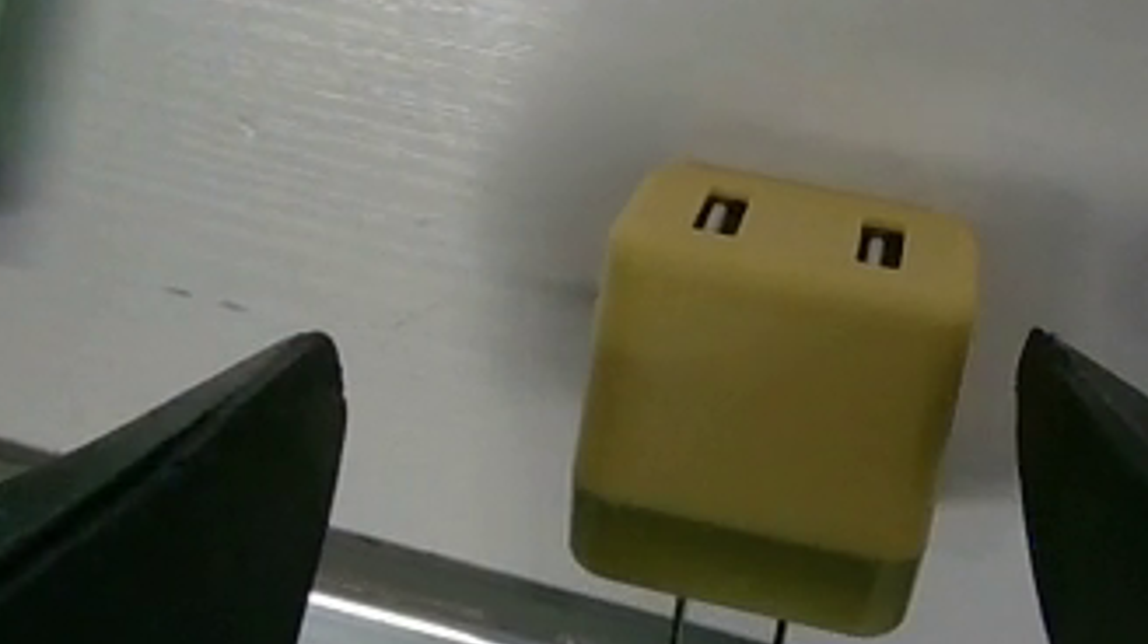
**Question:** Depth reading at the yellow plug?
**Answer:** 144 mm

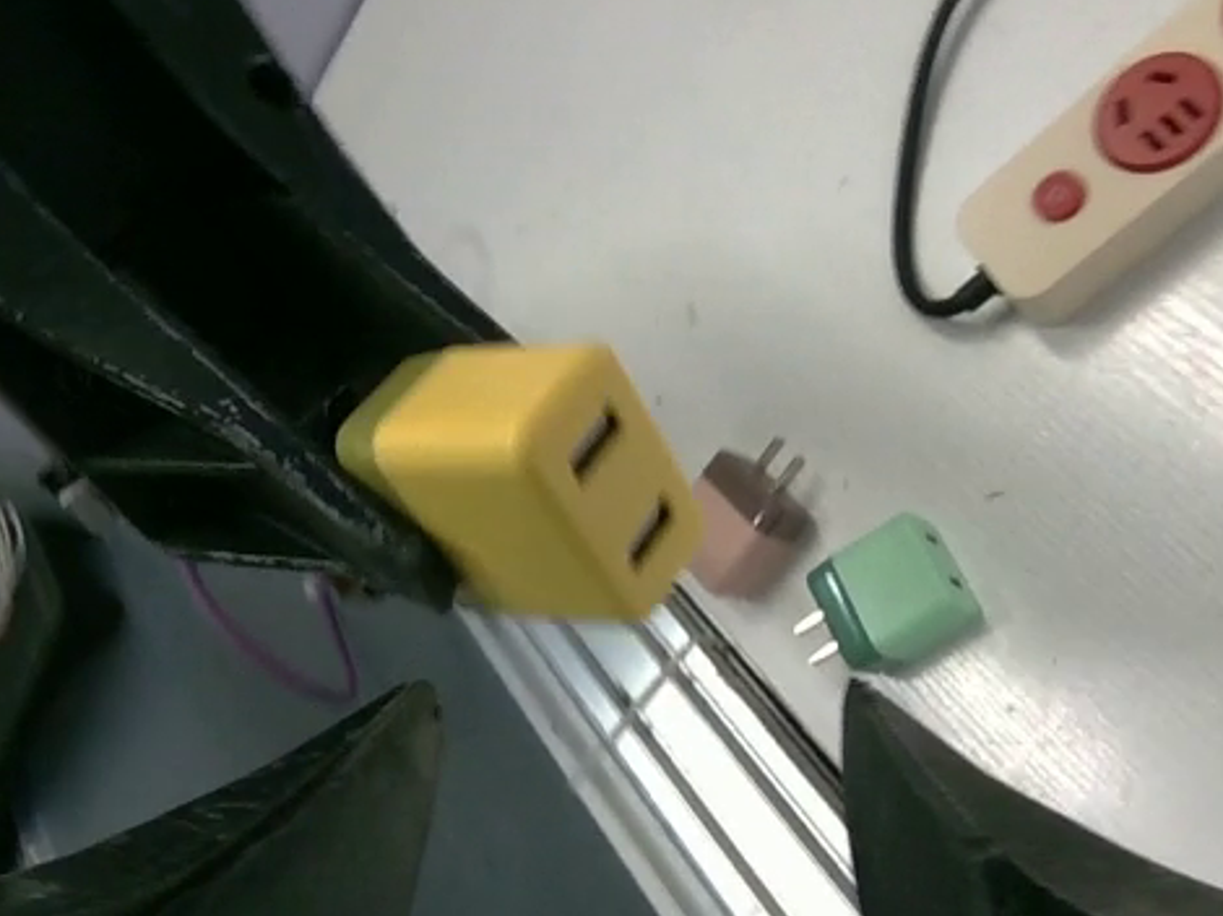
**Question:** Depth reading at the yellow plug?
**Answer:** 136 mm

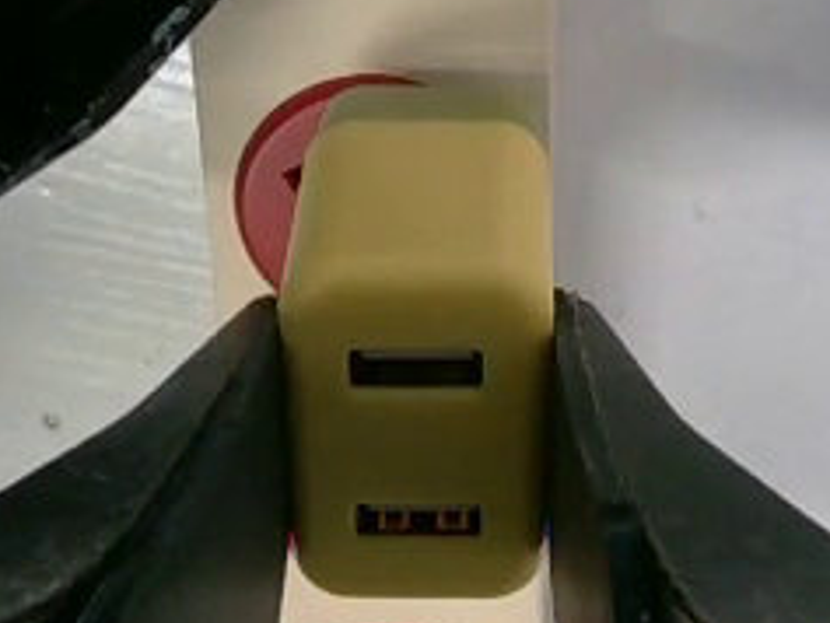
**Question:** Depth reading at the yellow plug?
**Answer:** 131 mm

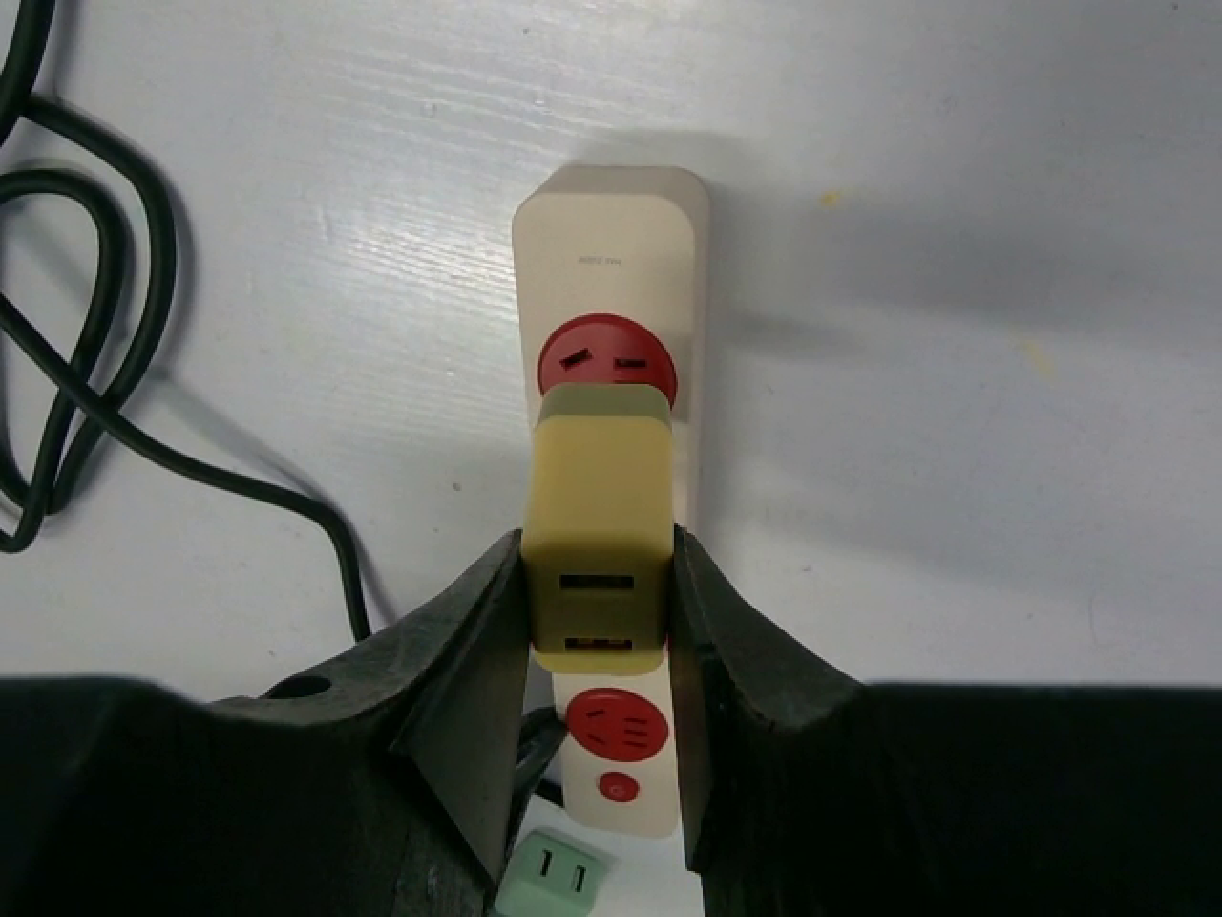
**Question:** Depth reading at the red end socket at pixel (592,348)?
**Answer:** 188 mm

